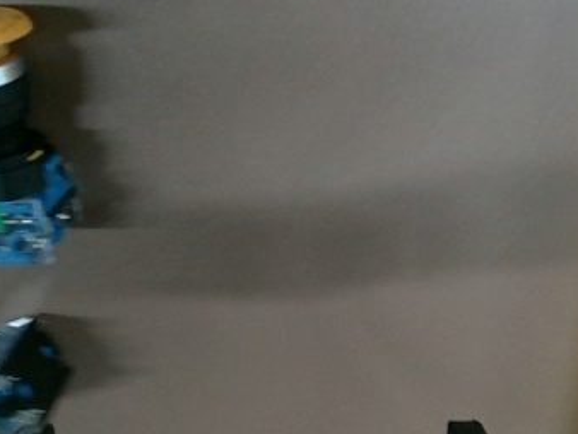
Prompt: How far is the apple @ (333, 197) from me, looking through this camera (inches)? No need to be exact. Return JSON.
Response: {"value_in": null}

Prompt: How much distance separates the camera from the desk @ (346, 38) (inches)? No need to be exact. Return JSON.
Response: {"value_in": 8}

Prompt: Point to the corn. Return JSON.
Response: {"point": null}

